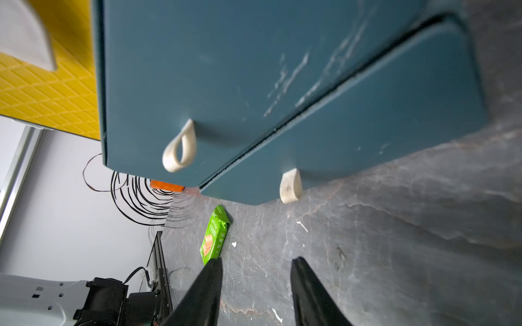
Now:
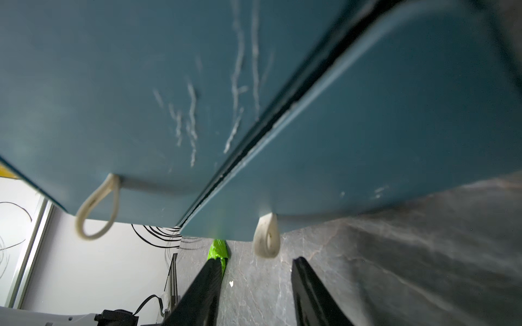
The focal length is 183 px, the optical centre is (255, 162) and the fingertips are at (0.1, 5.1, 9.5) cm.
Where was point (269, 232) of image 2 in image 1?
[296, 183]
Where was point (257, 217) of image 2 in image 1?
[283, 174]
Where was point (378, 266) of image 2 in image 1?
[372, 206]
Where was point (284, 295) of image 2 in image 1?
[290, 242]
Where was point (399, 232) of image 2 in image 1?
[389, 182]
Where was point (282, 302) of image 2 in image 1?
[289, 247]
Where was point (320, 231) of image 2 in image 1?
[325, 189]
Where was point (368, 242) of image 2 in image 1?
[366, 191]
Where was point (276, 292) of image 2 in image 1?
[282, 241]
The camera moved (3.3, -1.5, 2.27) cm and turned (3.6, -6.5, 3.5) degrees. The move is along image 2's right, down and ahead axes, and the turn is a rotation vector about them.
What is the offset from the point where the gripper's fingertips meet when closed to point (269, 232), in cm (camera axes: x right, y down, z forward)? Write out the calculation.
Same point in image 1: (296, 183)
Lens distortion: small
Corrected for the turn = (296, 183) rotated by (-3.6, 6.5, -3.5) degrees = (321, 192)
Shift in x = 321 − 269 = 52 px
Pixels from centre = 321 − 255 = 66 px
Depth = (focal length × move right − pixels from centre × move ahead) ÷ shift = (183 × 3.3 − 66 × 2.27) ÷ 52 = (603.9 − 149.82) ÷ 52 = 454.08 ÷ 52 = 8.7 cm
Right of the camera ≈ 0.6 cm
Down from the camera ≈ 3.1 cm
Offset = (right, down, depth) − fingertips = (0.6, 3.1, 8.7) − (0.1, 5.1, 9.5) = (0.5, -2.0, -0.8) cm
Would the fingertips close on that exact spot? no
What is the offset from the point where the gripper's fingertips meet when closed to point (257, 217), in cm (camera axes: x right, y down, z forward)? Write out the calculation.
Same point in image 1: (283, 174)
Lens distortion: small
Corrected for the turn = (283, 174) rotated by (-3.6, 6.5, -3.5) degrees = (306, 184)
Shift in x = 306 − 257 = 49 px
Pixels from centre = 306 − 255 = 51 px
Depth = (focal length × move right − pixels from centre × move ahead) ÷ shift = (183 × 3.3 − 51 × 2.27) ÷ 49 = (603.9 − 115.77) ÷ 49 = 488.13 ÷ 49 = 10.0 cm
Right of the camera ≈ 0.1 cm
Down from the camera ≈ 2.8 cm
Offset = (right, down, depth) − fingertips = (0.1, 2.8, 10.0) − (0.1, 5.1, 9.5) = (0.0, -2.3, 0.5) cm
Would the fingertips close on that exact spot? no
